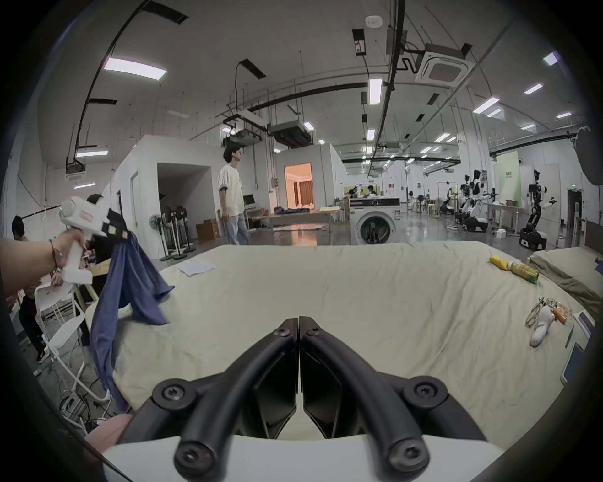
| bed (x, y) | <376, 292> |
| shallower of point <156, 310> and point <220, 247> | point <156, 310> |
